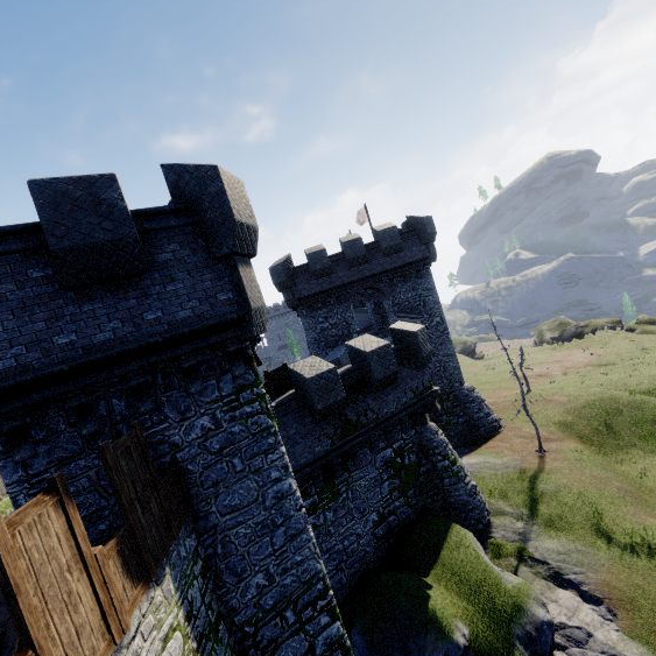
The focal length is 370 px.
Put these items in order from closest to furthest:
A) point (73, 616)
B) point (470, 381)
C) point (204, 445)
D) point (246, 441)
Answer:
point (73, 616) → point (204, 445) → point (246, 441) → point (470, 381)

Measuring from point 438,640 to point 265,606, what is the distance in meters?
7.47

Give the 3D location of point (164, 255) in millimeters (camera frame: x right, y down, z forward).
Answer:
(-3282, -1450, 7322)

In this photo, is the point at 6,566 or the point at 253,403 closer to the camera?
the point at 6,566

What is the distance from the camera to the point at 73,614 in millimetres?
3976

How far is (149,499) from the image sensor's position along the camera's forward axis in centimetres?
615

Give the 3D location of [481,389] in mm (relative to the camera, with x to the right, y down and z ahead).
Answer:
(16743, 6754, 41713)

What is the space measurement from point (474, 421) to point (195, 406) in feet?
75.6

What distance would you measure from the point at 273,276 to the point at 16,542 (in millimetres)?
22942

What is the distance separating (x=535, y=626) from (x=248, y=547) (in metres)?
10.6

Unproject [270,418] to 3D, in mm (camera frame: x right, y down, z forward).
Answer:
(-1353, 2120, 8654)

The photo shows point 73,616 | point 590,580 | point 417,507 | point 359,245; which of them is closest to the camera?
point 73,616

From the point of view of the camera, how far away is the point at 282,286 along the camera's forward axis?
25646 millimetres

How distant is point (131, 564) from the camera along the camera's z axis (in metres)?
5.17

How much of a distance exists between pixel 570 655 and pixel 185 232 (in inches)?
666

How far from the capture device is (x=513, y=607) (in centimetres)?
1262

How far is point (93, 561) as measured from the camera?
4.44 metres

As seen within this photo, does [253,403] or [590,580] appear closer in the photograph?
[253,403]

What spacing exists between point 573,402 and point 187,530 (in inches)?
1106

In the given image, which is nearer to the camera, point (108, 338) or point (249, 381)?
point (108, 338)

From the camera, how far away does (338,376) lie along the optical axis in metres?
14.5

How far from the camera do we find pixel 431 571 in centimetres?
1463

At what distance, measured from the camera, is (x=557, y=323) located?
238 ft
